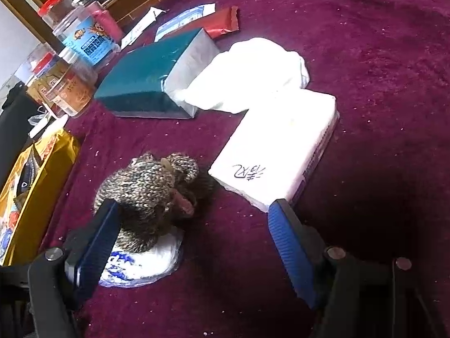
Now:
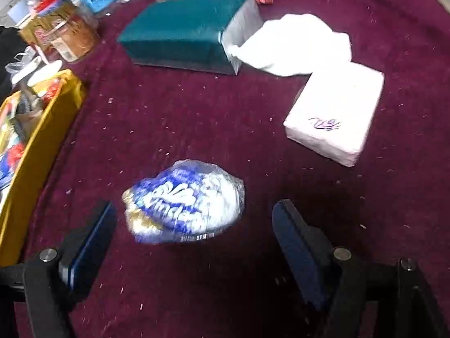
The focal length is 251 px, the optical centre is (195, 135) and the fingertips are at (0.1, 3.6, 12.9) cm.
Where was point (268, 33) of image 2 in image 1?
[214, 69]
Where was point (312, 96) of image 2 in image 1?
[242, 140]
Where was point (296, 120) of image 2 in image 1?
[219, 170]
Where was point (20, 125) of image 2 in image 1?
[27, 179]
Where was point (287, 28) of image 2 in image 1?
[235, 59]
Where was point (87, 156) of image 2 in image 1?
[76, 206]
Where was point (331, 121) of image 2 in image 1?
[254, 168]
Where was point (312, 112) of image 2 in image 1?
[236, 159]
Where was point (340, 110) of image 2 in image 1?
[268, 153]
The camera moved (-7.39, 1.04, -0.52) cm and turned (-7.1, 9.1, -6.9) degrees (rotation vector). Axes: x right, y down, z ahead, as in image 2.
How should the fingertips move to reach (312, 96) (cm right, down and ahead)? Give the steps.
Match in image 1: (242, 140)
Lens distortion: too large to triangulate
Estimated depth ≈ 15.1 cm
Right of the camera ≈ 7.7 cm
Down from the camera ≈ -2.5 cm
Offset = (right, down, depth) − fingertips = (7.7, -2.5, 15.1) − (0.1, 3.6, 12.9) = (7.6, -6.1, 2.2) cm
Between the fingers? no
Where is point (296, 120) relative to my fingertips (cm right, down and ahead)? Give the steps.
Match in image 1: (219, 170)
Lens distortion: small
Corrected for the turn = (219, 170) rotated by (7.1, -9.1, 6.9) degrees = (177, 139)
Disparity in x = 177 − 296 = -119 px
Pixels from centre = 177 − 195 = -18 px
Depth = (focal length × move right − pixels from centre × move ahead) / disparity = (251 × (-7.39) − (-18) × (-0.52)) / (-119) = (-1854.89 − 9.36) / (-119) = -1864.25 / (-119) = 15.7 cm
Right of the camera ≈ 6.6 cm
Down from the camera ≈ -1.0 cm
Offset = (right, down, depth) − fingertips = (6.6, -1.0, 15.7) − (0.1, 3.6, 12.9) = (6.5, -4.6, 2.8) cm
Between the fingers? no
